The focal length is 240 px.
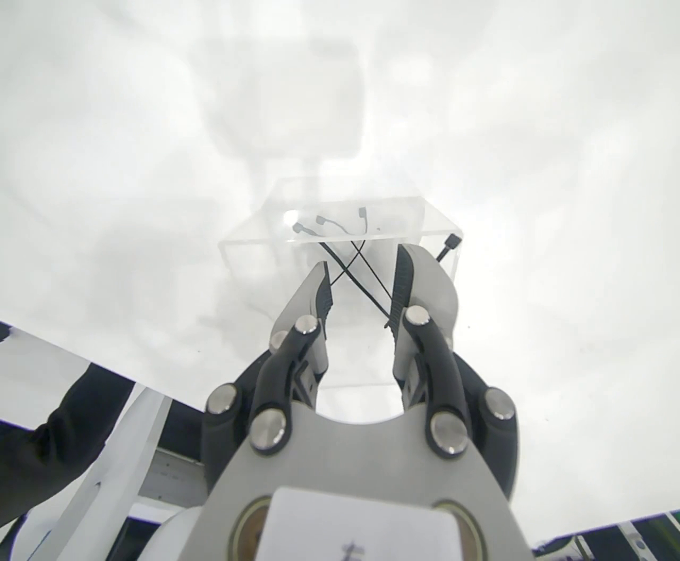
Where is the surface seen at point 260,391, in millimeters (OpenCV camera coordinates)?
(-28, 36, 65)

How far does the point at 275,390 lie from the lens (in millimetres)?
65

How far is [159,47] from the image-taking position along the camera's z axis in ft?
0.307

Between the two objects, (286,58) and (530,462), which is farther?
(530,462)

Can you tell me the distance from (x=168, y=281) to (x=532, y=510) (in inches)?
23.40

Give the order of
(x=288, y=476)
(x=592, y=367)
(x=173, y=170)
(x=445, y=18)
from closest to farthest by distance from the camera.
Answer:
1. (x=288, y=476)
2. (x=445, y=18)
3. (x=173, y=170)
4. (x=592, y=367)

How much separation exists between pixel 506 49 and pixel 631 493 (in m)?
0.629

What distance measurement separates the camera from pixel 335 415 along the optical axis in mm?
223

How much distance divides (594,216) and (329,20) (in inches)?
6.62

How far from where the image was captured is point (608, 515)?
0.407 metres

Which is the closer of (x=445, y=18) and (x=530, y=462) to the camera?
(x=445, y=18)

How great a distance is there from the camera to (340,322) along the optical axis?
0.548 feet

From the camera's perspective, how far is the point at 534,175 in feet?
0.407

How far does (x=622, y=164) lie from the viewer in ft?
0.406

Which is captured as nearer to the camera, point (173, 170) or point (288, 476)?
point (288, 476)

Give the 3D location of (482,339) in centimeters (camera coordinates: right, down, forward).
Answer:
(9.4, 6.0, 18.2)

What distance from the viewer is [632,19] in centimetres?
9.6

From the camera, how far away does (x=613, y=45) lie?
0.327ft

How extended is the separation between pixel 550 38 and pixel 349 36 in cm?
8.4

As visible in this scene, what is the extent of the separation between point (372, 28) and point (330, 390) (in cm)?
23.3

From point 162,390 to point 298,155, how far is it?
0.213 m

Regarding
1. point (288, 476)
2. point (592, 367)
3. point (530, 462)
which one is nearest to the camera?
point (288, 476)

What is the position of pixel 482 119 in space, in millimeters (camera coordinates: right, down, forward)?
(57, -67, 111)
